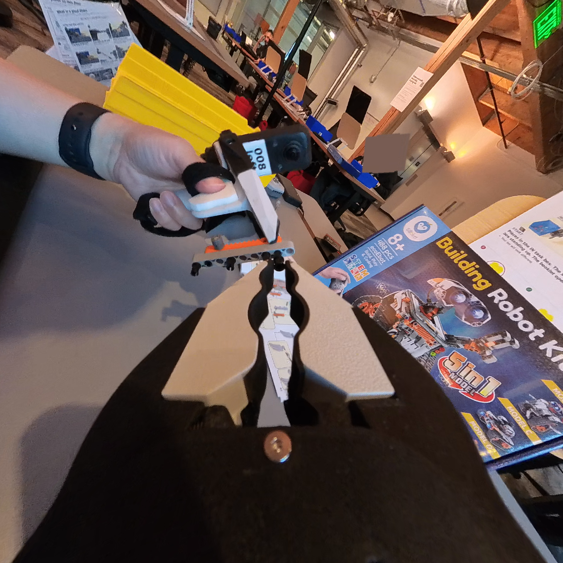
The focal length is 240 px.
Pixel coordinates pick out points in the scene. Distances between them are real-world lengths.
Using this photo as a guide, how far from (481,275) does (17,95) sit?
20.63 inches

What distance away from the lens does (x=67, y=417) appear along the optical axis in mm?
159

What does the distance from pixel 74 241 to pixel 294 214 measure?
0.511 meters

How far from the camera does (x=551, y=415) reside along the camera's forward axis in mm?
249

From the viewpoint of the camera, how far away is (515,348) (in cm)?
27.8

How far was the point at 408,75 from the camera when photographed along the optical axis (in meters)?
4.989

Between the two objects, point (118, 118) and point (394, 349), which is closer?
point (394, 349)

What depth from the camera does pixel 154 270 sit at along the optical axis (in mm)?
273

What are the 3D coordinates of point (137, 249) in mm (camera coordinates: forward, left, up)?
(276, 169, 37)

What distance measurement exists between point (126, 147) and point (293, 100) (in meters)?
3.792

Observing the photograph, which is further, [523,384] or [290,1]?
[290,1]

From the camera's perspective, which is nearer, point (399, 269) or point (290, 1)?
point (399, 269)

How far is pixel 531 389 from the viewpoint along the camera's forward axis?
0.858 feet

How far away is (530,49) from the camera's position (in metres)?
2.952

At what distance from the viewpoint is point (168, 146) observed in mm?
202

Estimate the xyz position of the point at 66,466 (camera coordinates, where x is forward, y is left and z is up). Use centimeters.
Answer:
(14.5, 13.2, -11.4)

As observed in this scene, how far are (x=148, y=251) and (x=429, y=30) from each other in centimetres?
660.8

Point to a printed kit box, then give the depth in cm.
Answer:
[456, 320], 31.2 cm

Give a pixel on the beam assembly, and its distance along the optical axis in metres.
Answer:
(243,254), 0.155 metres

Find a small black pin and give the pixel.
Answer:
(278,259)
